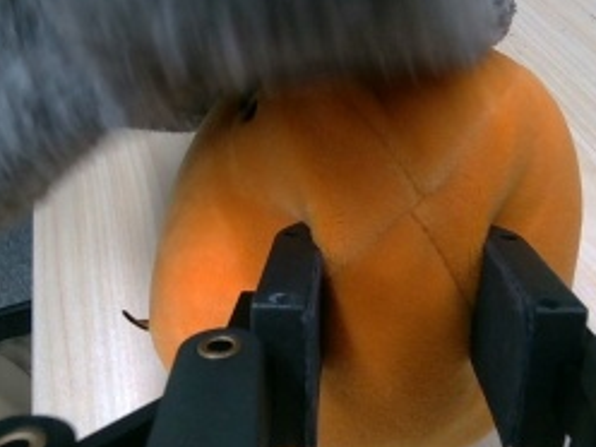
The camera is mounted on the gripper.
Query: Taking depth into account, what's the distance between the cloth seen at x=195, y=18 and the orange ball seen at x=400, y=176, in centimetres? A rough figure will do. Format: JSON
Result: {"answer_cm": 4}
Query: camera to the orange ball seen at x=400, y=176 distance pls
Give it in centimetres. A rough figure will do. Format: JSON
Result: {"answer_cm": 9}
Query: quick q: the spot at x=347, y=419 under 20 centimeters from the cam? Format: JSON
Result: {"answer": true}
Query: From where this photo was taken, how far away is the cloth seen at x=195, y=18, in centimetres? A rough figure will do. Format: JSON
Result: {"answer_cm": 7}
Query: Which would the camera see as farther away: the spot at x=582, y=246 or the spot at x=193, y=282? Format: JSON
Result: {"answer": "spot at x=582, y=246"}
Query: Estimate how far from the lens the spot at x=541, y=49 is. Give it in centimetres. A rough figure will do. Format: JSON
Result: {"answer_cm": 30}
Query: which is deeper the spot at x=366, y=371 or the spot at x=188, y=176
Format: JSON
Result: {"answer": "spot at x=188, y=176"}
